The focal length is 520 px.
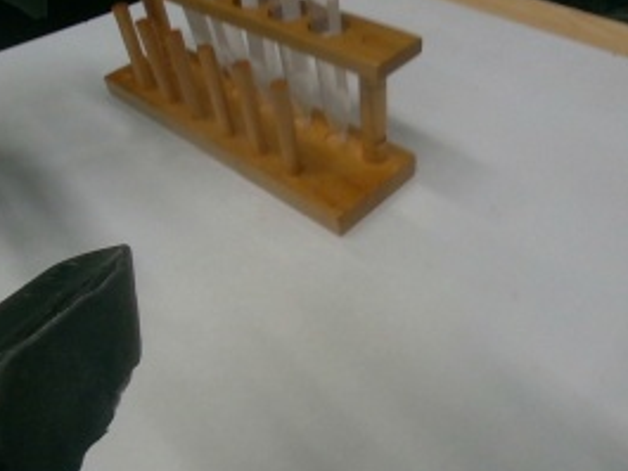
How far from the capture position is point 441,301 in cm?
24.2

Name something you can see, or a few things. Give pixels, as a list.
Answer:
- rack (259, 105)

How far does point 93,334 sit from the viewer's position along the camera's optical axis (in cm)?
7.3

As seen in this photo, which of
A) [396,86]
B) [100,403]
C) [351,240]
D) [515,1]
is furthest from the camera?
[515,1]

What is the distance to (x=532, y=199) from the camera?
28.3cm

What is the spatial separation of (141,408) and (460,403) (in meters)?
0.133

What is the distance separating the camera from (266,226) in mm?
289

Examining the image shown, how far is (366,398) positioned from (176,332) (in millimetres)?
94

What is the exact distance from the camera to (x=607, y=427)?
0.635 feet

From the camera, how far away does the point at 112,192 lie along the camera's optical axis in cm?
32.0

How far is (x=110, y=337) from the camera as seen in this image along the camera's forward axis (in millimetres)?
77

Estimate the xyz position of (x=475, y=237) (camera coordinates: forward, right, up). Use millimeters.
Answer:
(268, 85, -1)

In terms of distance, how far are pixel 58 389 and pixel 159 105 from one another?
31.8 cm

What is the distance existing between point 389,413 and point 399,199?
0.127 meters

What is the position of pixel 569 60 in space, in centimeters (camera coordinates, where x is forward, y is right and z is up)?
(37.9, 19.3, 13.2)

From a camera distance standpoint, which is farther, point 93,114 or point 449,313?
point 93,114

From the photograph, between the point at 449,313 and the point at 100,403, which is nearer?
the point at 100,403

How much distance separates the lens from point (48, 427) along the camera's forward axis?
6.5 cm
